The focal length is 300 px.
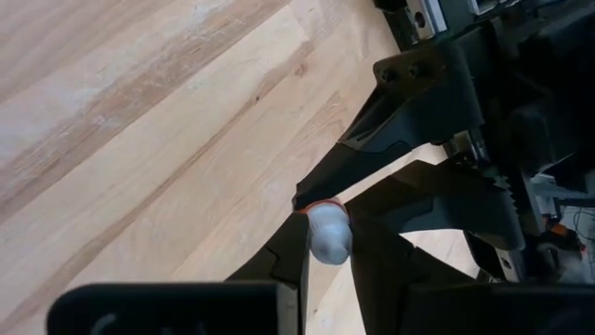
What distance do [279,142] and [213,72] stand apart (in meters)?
0.080

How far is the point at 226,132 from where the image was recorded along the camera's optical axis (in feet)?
0.778

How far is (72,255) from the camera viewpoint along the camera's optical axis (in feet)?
0.584

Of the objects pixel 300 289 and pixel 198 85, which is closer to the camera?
pixel 300 289

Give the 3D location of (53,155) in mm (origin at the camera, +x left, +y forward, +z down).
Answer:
(142, 172, -8)

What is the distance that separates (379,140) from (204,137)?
154 millimetres

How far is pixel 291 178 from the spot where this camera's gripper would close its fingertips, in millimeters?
168

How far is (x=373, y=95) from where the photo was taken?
5.49 inches

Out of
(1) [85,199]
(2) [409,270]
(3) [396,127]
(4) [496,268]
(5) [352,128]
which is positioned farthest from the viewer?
(1) [85,199]

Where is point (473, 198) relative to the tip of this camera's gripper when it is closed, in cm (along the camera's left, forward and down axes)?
(-5.5, 0.3, -0.8)

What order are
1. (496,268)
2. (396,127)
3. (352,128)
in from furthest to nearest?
(496,268) → (352,128) → (396,127)

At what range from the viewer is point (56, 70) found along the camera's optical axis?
17.2 cm

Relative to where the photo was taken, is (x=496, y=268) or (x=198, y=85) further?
(x=198, y=85)

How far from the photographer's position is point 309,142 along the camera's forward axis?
28.9 cm

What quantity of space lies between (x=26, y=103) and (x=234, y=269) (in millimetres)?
172

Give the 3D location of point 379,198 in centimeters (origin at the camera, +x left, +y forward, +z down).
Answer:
(-3.4, 12.8, 1.3)

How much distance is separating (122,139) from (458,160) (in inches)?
7.69

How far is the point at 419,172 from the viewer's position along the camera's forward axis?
0.136 meters

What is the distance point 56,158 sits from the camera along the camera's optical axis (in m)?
0.173

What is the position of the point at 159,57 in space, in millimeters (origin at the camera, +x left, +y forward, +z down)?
(96, 206, -77)

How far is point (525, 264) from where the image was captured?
0.140 meters

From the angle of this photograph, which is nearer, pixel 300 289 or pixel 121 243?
pixel 300 289

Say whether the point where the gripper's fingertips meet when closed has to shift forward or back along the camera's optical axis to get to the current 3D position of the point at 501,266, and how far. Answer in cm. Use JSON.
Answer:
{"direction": "forward", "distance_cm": 4.6}

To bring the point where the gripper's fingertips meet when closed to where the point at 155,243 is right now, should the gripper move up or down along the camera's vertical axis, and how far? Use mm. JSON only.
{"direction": "down", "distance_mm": 33}

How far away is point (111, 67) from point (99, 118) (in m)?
0.033

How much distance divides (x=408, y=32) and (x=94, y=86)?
0.329 meters

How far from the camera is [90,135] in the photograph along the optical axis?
7.19 inches
